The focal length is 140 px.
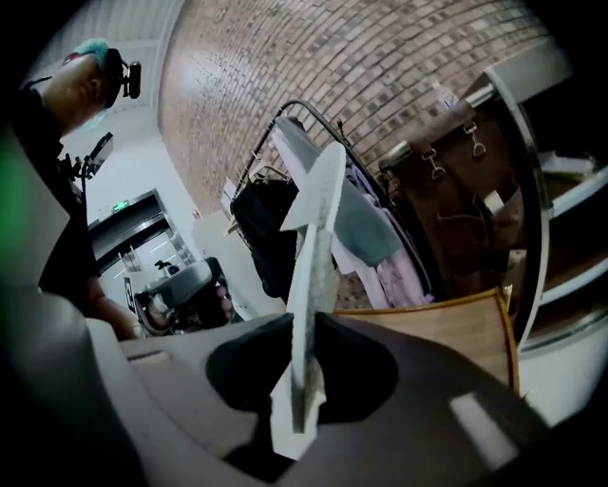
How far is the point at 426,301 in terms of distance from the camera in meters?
0.38

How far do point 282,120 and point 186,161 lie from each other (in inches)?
96.36

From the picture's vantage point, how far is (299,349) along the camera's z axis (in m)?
0.09

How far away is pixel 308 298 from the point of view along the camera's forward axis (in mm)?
98

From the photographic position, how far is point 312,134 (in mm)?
705

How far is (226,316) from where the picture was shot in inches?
6.72

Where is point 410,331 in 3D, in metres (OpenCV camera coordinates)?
(0.275, 0.231, 0.290)

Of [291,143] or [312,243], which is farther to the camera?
[291,143]

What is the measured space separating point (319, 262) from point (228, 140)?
4.985ft

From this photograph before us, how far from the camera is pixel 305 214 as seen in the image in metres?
0.12

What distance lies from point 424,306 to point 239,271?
172.6 centimetres

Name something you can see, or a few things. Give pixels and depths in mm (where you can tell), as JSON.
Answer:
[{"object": "slipper", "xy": [318, 228], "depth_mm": 112}, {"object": "brown bag", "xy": [446, 189]}, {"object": "cart", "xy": [532, 238]}]

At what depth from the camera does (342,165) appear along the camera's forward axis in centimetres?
11.6

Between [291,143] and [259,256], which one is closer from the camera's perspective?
[291,143]

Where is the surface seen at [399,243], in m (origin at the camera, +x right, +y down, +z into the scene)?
(0.235, 0.003, 0.324)

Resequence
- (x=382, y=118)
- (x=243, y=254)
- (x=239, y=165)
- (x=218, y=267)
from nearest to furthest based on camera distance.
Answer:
1. (x=218, y=267)
2. (x=382, y=118)
3. (x=239, y=165)
4. (x=243, y=254)

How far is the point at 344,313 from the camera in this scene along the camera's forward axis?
1.745 feet

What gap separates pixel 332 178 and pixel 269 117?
1044mm
